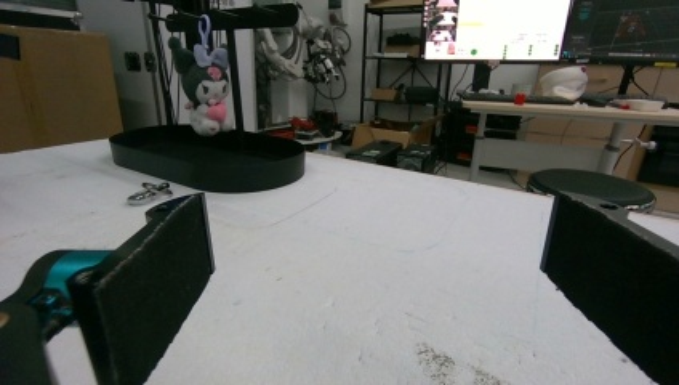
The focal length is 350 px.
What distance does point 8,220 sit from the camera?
0.298m

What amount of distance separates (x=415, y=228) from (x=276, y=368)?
177 millimetres

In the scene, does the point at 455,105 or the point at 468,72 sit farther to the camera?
the point at 468,72

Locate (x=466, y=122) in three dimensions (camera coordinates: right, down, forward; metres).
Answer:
(0.977, -0.529, 2.664)

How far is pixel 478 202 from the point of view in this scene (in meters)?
0.361

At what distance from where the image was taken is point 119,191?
369mm

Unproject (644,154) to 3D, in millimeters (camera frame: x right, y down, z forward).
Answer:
(1717, -208, 1943)

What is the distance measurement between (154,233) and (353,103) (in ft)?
11.390

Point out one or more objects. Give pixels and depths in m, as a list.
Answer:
- small metal carabiner clip (149, 193): 0.349 m
- black oval tray (208, 166): 0.364 m
- dark plush keychain toy (207, 84): 0.464 m

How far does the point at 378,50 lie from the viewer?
3158 millimetres

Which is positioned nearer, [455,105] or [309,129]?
[455,105]

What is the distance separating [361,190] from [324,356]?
238 millimetres

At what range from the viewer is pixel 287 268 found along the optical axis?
9.48 inches

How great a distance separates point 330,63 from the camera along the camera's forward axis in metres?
2.991

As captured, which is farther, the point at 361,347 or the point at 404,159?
the point at 404,159

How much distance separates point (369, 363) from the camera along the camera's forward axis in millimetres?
166

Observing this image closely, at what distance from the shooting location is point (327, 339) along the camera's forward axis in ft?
0.590

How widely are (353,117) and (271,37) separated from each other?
109.0 centimetres
